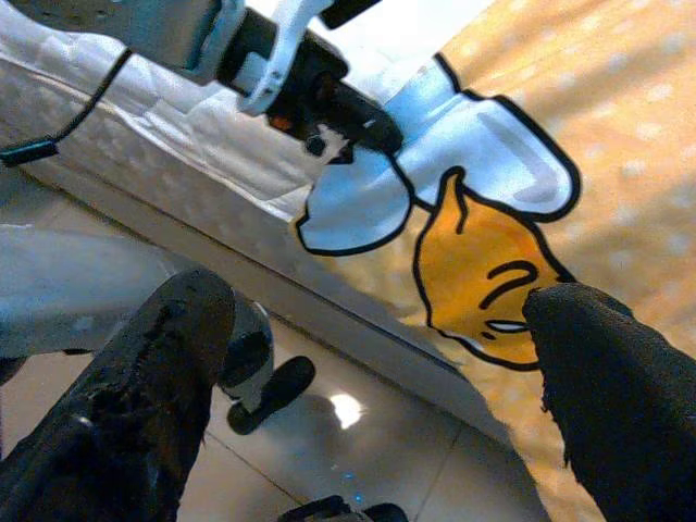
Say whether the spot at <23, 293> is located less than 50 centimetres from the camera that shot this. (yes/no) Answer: Yes
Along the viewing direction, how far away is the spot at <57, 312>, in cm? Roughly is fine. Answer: ~32 centimetres
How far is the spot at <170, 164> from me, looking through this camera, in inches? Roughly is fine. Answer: ~22 inches
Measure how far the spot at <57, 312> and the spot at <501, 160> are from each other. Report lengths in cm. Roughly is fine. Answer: ~33 centimetres
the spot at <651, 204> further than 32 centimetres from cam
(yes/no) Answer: No
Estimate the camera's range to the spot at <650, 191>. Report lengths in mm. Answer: ~219 millimetres
